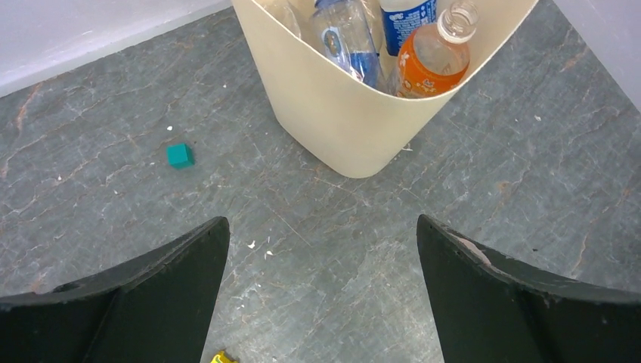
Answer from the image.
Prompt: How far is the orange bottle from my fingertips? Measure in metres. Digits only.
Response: 0.208

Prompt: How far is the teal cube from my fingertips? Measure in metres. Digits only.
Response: 0.336

